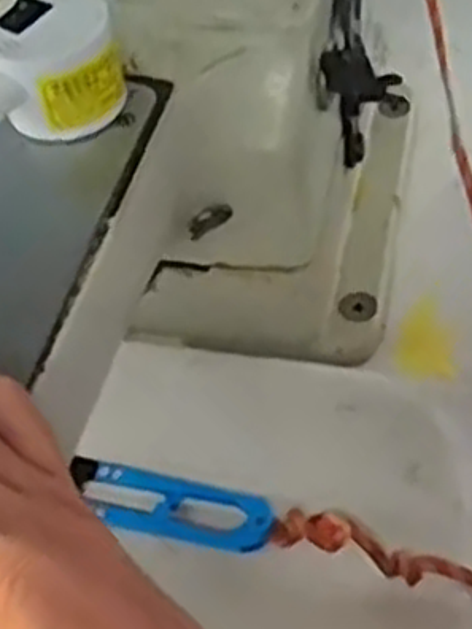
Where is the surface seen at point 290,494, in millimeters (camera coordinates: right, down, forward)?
(20, 63, 385)

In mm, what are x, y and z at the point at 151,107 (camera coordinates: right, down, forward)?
(-25, -61, 310)

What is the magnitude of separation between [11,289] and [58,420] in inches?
1.45

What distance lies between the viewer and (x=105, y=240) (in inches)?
11.46

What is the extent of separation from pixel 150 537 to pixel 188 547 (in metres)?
0.014

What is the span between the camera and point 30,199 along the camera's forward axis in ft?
0.977

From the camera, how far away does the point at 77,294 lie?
11.03 inches

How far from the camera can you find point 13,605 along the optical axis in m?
0.180

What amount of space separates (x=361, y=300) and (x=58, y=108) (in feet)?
0.614

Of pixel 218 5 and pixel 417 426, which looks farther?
pixel 417 426

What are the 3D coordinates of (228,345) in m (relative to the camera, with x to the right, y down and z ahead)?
(-0.003, 0.012, 0.440)

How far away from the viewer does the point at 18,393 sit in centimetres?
24.6

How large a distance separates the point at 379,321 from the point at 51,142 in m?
0.187

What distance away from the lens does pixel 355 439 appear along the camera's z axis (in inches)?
15.33

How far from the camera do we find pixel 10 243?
0.951 feet

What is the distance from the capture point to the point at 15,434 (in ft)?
0.783

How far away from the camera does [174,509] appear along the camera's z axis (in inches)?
15.01

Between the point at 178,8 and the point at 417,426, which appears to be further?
the point at 417,426

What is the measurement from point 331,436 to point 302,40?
5.77 inches

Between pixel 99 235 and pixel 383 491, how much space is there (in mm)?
149
